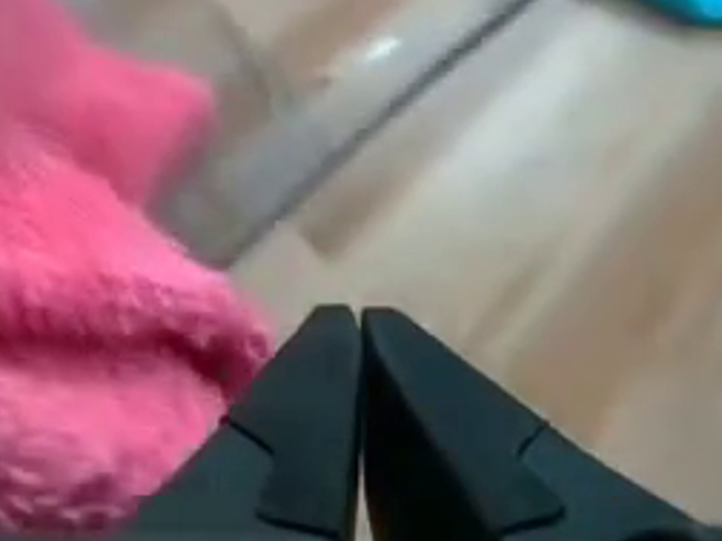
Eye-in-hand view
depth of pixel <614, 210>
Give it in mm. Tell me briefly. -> 319 millimeters, roughly.
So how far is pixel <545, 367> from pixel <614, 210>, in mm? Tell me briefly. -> About 67 millimeters, straight-line.
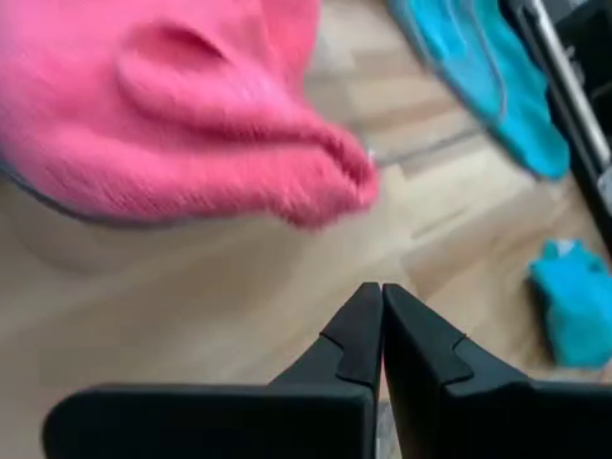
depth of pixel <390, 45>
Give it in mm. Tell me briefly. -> 382 millimeters, roughly.
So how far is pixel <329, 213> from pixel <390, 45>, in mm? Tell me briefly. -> About 296 millimeters, straight-line.
